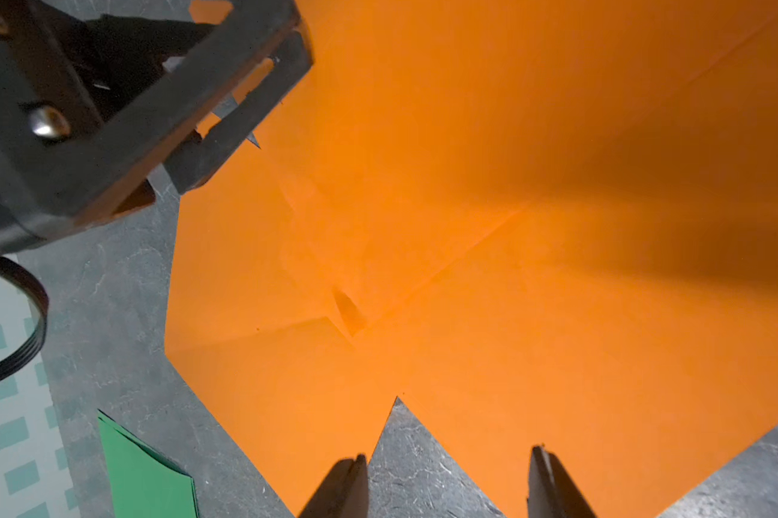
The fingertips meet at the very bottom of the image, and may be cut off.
Robot self-check: advance 1 inch in gripper direction; still short of the top orange sheet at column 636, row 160? -> Yes
For the top orange sheet, what's the left/right correction for the gripper? [inches] A rough figure will do. Write numbers in words. -> Two inches right
